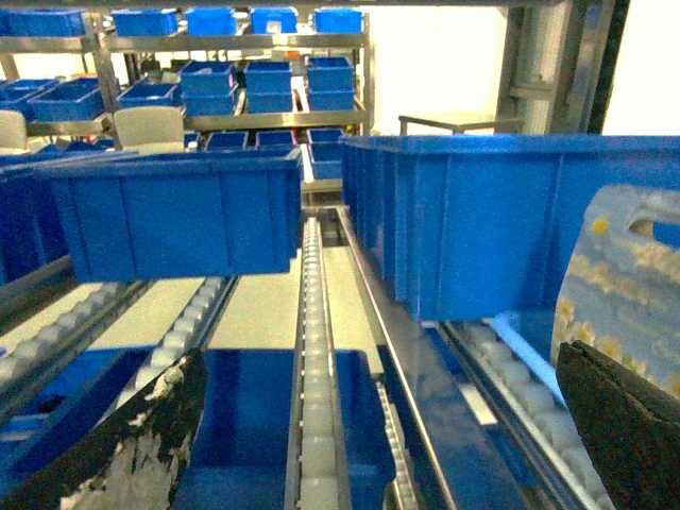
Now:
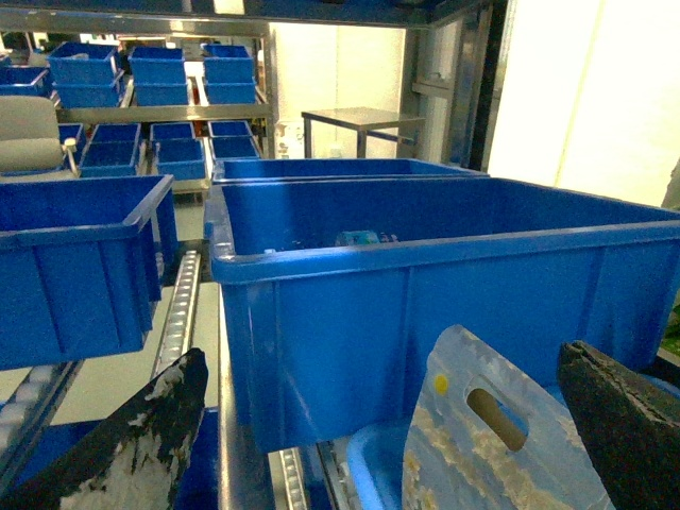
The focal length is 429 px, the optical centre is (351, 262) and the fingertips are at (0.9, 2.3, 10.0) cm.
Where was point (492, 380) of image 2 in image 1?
[655, 207]
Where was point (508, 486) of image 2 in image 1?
[674, 275]
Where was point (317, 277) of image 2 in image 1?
[482, 156]
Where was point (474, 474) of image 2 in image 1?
[635, 289]
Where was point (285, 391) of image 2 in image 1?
[445, 261]
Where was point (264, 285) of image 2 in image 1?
[437, 159]
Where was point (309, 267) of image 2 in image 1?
[476, 146]
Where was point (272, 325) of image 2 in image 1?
[440, 196]
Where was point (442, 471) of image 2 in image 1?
[600, 301]
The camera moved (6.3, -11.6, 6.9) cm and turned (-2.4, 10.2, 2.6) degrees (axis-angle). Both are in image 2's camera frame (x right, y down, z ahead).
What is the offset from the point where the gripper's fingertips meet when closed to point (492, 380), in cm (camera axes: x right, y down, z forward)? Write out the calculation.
Same point in image 1: (655, 207)
Lens distortion: small
With the camera's turn undone = (655, 207) rotated by (2.4, -10.2, -2.6) degrees = (551, 184)
Shift in y = 184 - 380 = -196 px
Pixels from centre = 184 - 262 = -78 px
Depth = (focal length * move down - pixels from centre * move ahead) / shift = (429 * (-11.6) - (-78) * 6.9) / (-196) = (-4976.4 - (-538.2)) / (-196) = -4438.2 / (-196) = 22.6 cm
Right of the camera = (x - centre x) * depth / focal length = (492 - 351) * 22.6 / 429 = 7.4 cm
Down from the camera = (y - centre y) * depth / focal length = (380 - 262) * 22.6 / 429 = 6.2 cm
Offset = (right, down, depth) - fingertips = (7.4, 6.2, 22.6) - (0.9, 2.3, 10.0) = (6.5, 3.9, 12.6) cm
Between the fingers? no
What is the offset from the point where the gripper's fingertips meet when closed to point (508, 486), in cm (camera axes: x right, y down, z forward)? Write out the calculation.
Same point in image 1: (674, 275)
Lens distortion: small
With the camera's turn undone = (674, 275) rotated by (2.4, -10.2, -2.6) degrees = (567, 245)
Shift in y = 245 - 486 = -241 px
Pixels from centre = 245 - 262 = -17 px
Depth = (focal length * move down - pixels from centre * move ahead) / shift = (429 * (-11.6) - (-17) * 6.9) / (-241) = (-4976.4 - (-117.3)) / (-241) = -4859.1 / (-241) = 20.2 cm
Right of the camera: about 7.5 cm
Down from the camera: about 10.7 cm
Offset = (right, down, depth) - fingertips = (7.5, 10.7, 20.2) - (0.9, 2.3, 10.0) = (6.6, 8.4, 10.2) cm
Between the fingers? no
